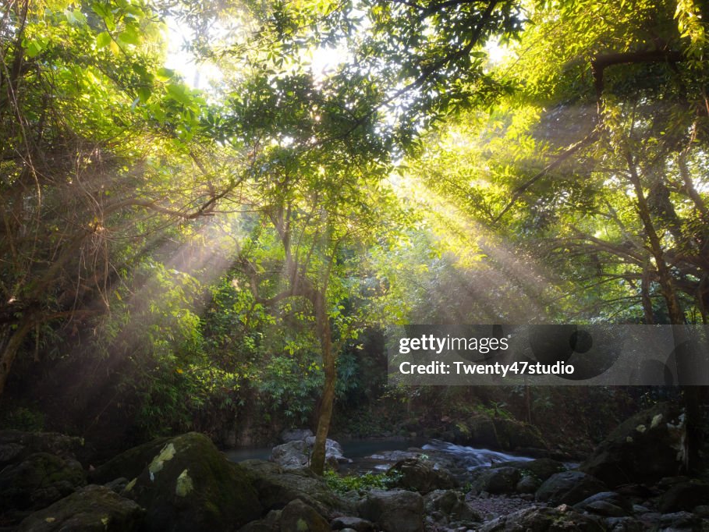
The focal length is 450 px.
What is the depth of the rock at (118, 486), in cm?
591.6
